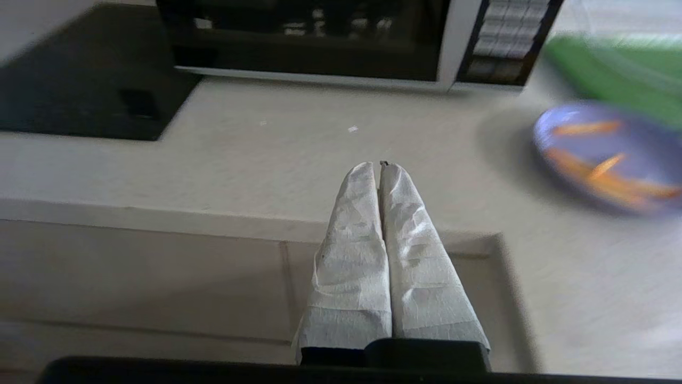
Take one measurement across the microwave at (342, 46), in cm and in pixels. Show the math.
Actual size ~ 48.2 cm
Edge pixels: (170, 46), (542, 46)
Size in pixels = 542 - 170 = 372 px
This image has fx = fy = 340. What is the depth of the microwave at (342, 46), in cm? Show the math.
Distance = focal length * actual size / size in pixels = 340 * 48.2 / 372 = 44.1 cm
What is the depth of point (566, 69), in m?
0.542
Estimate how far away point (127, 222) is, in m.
0.357
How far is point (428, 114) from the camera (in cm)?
45.7
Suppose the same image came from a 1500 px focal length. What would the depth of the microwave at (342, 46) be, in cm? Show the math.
Distance = focal length * actual size / size in pixels = 1500 * 48.2 / 372 = 194.4 cm
